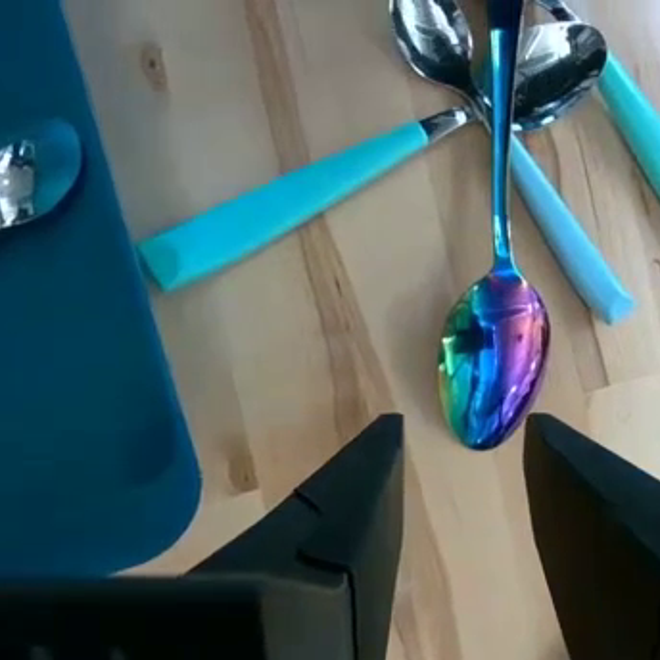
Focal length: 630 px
Pick the one closer to the gripper's fingertips: the iridescent purple spoon at (495,329) or the teal-green handle at (202,246)?

iridescent purple spoon

To bring the iridescent purple spoon at (495,329) to the plain silver spoon at (20,183), is the motion to the right or to the left in the image?

left

With respect to the picture, does the plain silver spoon at (20,183) head down or up to reach the iridescent purple spoon at (495,329)?

down

